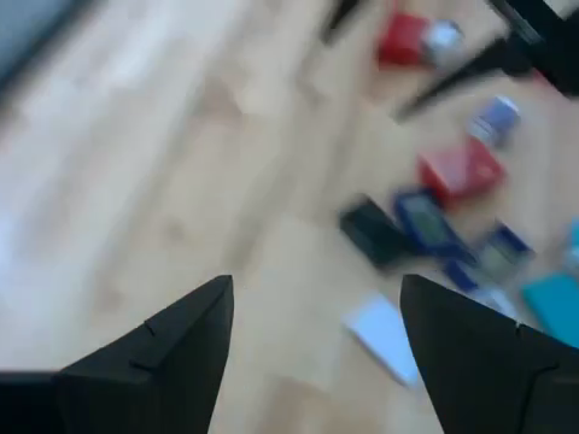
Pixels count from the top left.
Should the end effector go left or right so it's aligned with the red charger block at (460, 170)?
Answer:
I'd say right.
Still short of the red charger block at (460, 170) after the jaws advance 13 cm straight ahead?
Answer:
Yes
